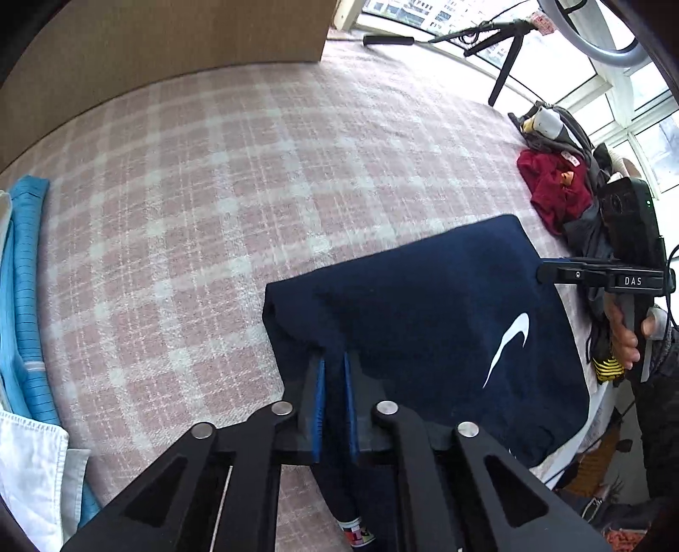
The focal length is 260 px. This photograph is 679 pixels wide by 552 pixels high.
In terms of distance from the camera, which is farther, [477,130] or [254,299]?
[477,130]

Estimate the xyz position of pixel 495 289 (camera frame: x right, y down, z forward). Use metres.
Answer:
(0.133, 0.004, 0.191)

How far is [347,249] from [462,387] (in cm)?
13.0

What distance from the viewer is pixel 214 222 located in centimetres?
15.2

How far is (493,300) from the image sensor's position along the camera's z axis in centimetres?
18.8

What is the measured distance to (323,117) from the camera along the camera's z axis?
19.6 centimetres

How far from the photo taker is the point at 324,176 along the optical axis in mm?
184

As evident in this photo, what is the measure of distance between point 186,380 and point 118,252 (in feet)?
0.313

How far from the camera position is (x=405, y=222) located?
0.653ft

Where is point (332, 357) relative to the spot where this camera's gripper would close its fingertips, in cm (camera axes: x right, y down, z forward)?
(-0.2, 0.5, 1.1)

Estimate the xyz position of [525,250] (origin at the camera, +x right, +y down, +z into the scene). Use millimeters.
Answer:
(196, -36, 217)

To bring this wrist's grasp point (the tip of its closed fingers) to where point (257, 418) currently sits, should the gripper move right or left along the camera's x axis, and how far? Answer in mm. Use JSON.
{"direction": "left", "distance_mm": 25}

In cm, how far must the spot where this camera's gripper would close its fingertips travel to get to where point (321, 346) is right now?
1.5

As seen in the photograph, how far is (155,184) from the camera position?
14.2 cm

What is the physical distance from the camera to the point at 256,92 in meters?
0.182

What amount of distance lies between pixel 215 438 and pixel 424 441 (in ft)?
0.206

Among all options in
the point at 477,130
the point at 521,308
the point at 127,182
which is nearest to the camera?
the point at 127,182

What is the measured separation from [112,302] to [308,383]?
0.137 m

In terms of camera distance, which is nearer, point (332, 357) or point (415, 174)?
point (332, 357)

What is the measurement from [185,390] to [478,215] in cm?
29.1

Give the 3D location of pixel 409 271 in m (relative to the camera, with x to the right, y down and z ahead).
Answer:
(0.048, -0.009, 0.168)

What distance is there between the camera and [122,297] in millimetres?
124

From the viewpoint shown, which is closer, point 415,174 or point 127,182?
point 127,182

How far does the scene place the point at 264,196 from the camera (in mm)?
167

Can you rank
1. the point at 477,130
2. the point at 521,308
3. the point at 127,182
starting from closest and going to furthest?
the point at 127,182 < the point at 521,308 < the point at 477,130

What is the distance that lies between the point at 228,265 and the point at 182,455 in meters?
0.117

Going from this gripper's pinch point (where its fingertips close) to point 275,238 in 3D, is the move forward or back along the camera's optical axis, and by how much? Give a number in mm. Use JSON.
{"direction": "forward", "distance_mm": 33}
